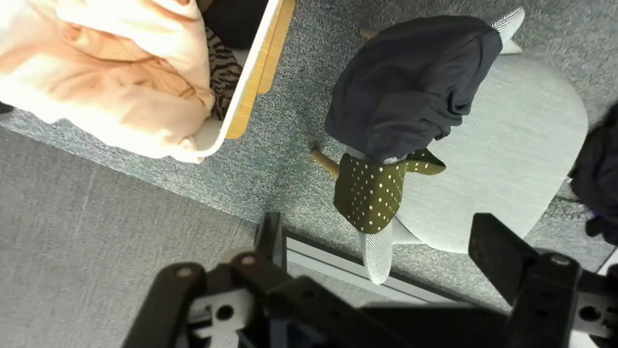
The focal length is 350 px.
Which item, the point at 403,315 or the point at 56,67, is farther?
the point at 56,67

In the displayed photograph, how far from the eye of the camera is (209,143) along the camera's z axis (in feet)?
1.280

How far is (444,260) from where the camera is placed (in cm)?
144.8

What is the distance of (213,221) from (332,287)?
21.28 inches

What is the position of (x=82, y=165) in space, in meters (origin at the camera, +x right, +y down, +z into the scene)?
(-0.803, -0.034, 1.250)

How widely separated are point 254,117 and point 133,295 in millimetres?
922

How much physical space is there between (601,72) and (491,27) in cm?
125.0

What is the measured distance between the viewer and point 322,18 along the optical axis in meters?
1.085

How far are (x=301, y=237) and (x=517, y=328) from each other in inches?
51.46

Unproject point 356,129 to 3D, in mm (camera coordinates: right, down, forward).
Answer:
(53, -53, 406)

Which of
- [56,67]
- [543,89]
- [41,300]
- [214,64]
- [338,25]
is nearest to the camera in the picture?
[56,67]

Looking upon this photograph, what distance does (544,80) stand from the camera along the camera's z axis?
2.337 ft

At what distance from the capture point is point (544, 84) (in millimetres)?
714

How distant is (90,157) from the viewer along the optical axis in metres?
1.239

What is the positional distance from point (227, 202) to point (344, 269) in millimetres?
526

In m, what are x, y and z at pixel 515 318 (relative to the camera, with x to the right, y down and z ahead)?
(0.045, 0.032, 0.078)

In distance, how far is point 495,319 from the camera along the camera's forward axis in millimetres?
91

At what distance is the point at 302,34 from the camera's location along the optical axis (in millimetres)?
1097

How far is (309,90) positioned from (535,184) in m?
0.692

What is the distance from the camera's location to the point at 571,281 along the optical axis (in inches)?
4.05

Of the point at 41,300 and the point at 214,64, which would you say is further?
the point at 41,300

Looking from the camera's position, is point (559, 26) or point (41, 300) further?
point (41, 300)

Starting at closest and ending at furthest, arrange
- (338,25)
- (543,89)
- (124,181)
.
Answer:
(543,89), (338,25), (124,181)
